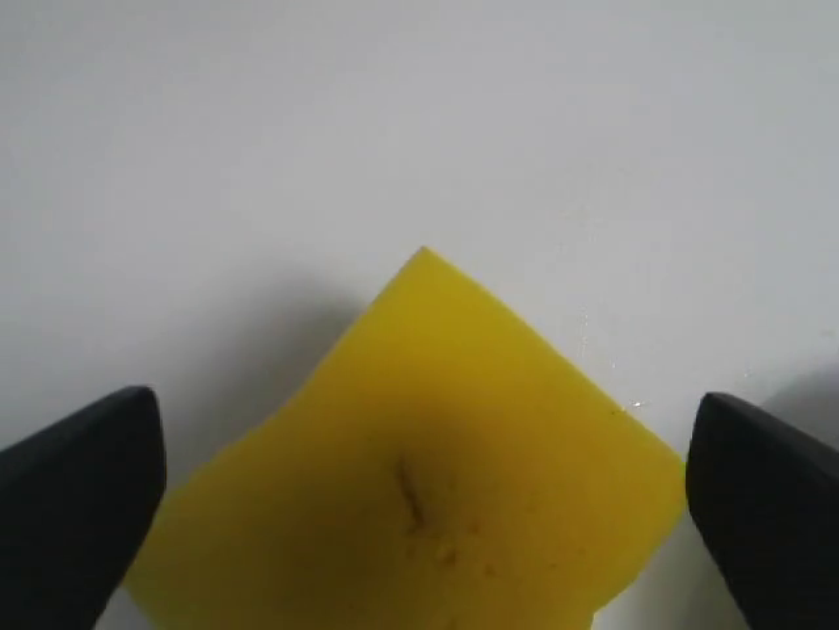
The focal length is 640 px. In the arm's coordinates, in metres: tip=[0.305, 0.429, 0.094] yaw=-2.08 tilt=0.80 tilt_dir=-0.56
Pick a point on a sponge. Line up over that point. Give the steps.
Sponge: at (433, 433)
Where the gripper would land: (412, 499)
Gap right in the picture ≈ 0.005 m
Gap up in the picture ≈ 0.015 m
Picture right, in the arm's axes = (cos(yaw), sin(yaw)) = (cos(-2.08), sin(-2.08)) = (-0.487, -0.873)
Picture up, in the arm's axes = (-sin(yaw), cos(yaw)) = (0.873, -0.487)
Move = gap right · picture right + gap up · picture up = 0.005 · (-0.487, -0.873) + 0.015 · (0.873, -0.487) = (0.011, -0.012) m
New position = tip + move = (0.305, 0.429) + (0.011, -0.012) = (0.316, 0.417) m
Length of the move = √(0.011² + (-0.012)²) = 0.016 m
Lined up before moving (within 0.02 m)? 0.016 < 0.02, so yes
